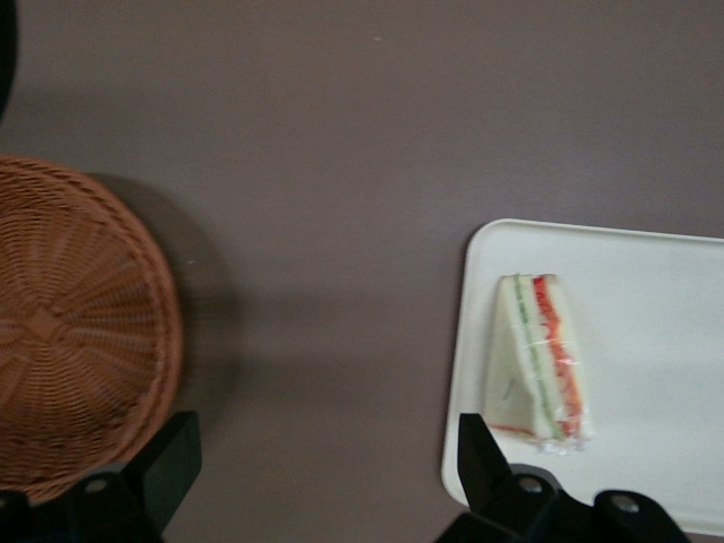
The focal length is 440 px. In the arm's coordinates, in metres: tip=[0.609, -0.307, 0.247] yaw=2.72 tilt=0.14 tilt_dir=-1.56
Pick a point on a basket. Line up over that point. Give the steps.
Basket: at (68, 328)
Where the gripper would land: (365, 323)
Gap right in the picture ≈ -0.274 m
Gap up in the picture ≈ -0.003 m
Picture right, in the arm's axes = (cos(yaw), sin(yaw)) = (cos(2.72), sin(2.72)) = (-0.912, 0.409)
Picture up, in the arm's axes = (-sin(yaw), cos(yaw)) = (-0.409, -0.912)
Move = gap right × picture right + gap up × picture up = -0.274 × (-0.912, 0.409) + (-0.003) × (-0.409, -0.912) = (0.251, -0.109) m
Target = tip + move = (0.609, -0.307) + (0.251, -0.109) = (0.860, -0.416) m
Length of the move = √(0.251² + (-0.109)²) = 0.274 m
Lined up already (within 0.02 m)? 0.274 ≥ 0.02, so no
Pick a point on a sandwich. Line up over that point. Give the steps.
Sandwich: at (539, 362)
Where the gripper would land: (365, 323)
Gap right in the picture ≈ 0.135 m
Gap up in the picture ≈ -0.020 m
Picture right, in the arm's axes = (cos(yaw), sin(yaw)) = (cos(2.72), sin(2.72)) = (-0.912, 0.409)
Picture up, in the arm's axes = (-sin(yaw), cos(yaw)) = (-0.409, -0.912)
Move = gap right × picture right + gap up × picture up = 0.135 × (-0.912, 0.409) + (-0.020) × (-0.409, -0.912) = (-0.115, 0.073) m
Target = tip + move = (0.609, -0.307) + (-0.115, 0.073) = (0.494, -0.234) m
Length of the move = √((-0.115)² + 0.073²) = 0.136 m
Lined up already (within 0.02 m)? 0.136 ≥ 0.02, so no
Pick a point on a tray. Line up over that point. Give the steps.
Tray: at (668, 373)
Where the gripper would land: (365, 323)
Gap right in the picture ≈ 0.273 m
Gap up in the picture ≈ -0.047 m
Picture right, in the arm's axes = (cos(yaw), sin(yaw)) = (cos(2.72), sin(2.72)) = (-0.912, 0.409)
Picture up, in the arm's axes = (-sin(yaw), cos(yaw)) = (-0.409, -0.912)
Move = gap right × picture right + gap up × picture up = 0.273 × (-0.912, 0.409) + (-0.047) × (-0.409, -0.912) = (-0.230, 0.155) m
Target = tip + move = (0.609, -0.307) + (-0.230, 0.155) = (0.379, -0.152) m
Length of the move = √((-0.230)² + 0.155²) = 0.277 m
Lined up already (within 0.02 m)? 0.277 ≥ 0.02, so no
